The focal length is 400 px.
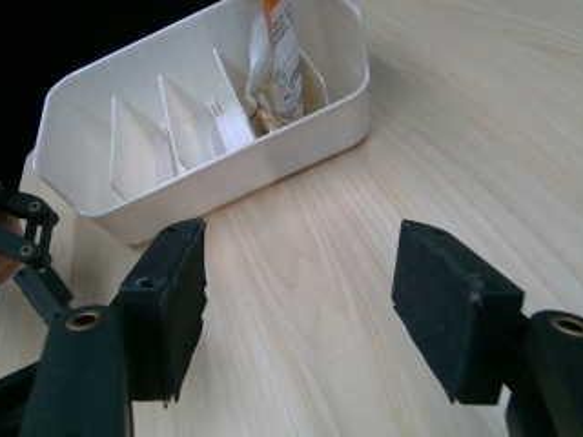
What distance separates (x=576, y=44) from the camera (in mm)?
311

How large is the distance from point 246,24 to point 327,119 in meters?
0.139

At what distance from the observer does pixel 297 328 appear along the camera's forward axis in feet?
0.750

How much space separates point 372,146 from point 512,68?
4.91 inches

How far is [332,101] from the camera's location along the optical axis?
1.160 ft

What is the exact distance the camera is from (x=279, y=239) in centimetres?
27.3

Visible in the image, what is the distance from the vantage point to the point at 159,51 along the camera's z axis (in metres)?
0.335

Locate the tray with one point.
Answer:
[177, 172]

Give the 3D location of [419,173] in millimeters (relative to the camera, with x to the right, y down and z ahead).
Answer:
(86, -30, 275)

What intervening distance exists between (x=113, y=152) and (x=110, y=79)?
0.087m

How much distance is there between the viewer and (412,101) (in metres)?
0.324

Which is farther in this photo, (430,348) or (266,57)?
(266,57)

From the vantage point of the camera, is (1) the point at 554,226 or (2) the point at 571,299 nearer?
(2) the point at 571,299

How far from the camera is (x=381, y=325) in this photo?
0.712 feet

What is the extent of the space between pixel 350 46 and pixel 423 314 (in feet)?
0.820

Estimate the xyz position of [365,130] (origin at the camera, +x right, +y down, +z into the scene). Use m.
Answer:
(0.054, -0.066, 0.298)

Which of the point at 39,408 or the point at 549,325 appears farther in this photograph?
the point at 549,325

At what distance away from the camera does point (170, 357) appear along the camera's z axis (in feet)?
0.233
